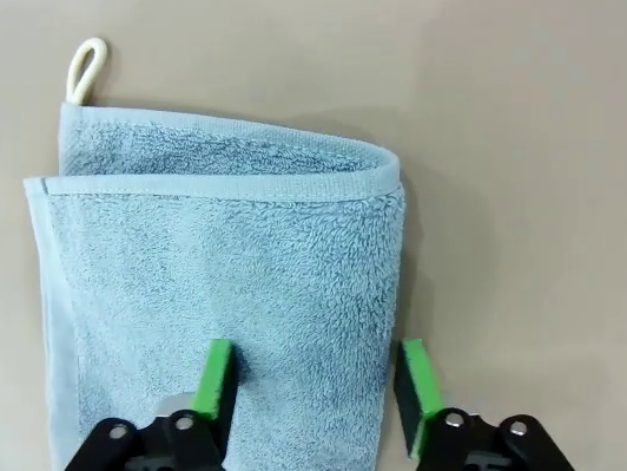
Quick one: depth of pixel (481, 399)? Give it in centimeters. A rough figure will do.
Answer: 15 cm
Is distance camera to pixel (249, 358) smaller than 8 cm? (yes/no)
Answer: no
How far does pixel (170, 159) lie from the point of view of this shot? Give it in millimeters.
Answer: 160 mm
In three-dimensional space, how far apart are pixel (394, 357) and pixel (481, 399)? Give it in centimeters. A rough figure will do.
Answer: 4 cm
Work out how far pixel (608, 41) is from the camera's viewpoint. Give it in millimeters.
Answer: 106 mm
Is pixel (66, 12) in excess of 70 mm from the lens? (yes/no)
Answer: yes
